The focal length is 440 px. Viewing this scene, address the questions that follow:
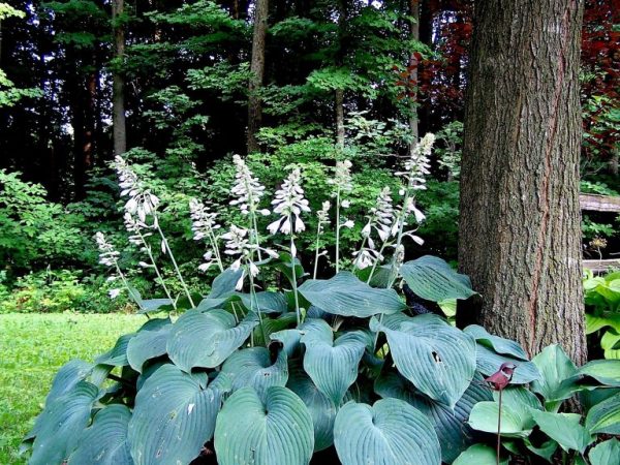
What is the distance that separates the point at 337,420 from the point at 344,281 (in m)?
0.57

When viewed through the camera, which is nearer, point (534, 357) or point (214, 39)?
point (534, 357)

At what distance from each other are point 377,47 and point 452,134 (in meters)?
1.67

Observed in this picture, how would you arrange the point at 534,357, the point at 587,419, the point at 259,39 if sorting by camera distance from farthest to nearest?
1. the point at 259,39
2. the point at 534,357
3. the point at 587,419

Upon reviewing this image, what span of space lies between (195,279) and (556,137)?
6.17m

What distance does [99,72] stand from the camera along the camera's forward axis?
12.1 meters

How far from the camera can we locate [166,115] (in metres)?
8.46

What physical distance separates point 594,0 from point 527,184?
99.4 inches

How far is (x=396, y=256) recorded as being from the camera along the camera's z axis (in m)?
1.68

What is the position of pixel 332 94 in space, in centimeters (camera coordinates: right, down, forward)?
(36, -221, 711)

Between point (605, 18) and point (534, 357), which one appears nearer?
point (534, 357)

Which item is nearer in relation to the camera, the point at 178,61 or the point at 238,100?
the point at 238,100

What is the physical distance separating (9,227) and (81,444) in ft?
25.3

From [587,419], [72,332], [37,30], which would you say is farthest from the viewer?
[37,30]

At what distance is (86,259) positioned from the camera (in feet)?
26.5

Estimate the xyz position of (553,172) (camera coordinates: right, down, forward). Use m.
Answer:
(0.92, -0.23, 1.68)

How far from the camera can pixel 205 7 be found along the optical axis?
300 inches

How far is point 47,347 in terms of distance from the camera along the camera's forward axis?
3.80 metres

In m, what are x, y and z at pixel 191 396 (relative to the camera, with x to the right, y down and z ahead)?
(-0.34, 0.47, 1.29)

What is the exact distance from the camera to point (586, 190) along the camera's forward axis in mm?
5574

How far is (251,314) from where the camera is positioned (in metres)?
1.69

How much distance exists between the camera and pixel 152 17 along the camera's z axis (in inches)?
323

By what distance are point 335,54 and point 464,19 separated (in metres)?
2.92
